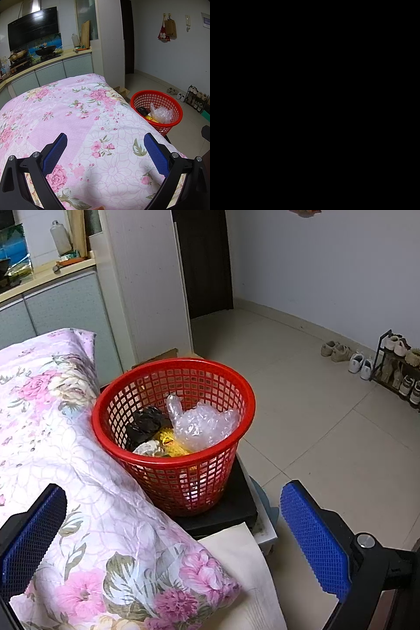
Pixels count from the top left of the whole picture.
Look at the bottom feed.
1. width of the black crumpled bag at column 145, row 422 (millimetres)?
66 millimetres
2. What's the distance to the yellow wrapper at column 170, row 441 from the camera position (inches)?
14.8 inches
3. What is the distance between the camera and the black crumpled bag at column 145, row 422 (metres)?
0.389 metres
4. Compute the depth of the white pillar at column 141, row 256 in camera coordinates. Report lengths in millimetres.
985 millimetres
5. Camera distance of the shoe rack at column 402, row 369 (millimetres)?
1093 millimetres
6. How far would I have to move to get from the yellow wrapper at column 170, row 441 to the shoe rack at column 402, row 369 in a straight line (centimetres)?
151.2 centimetres
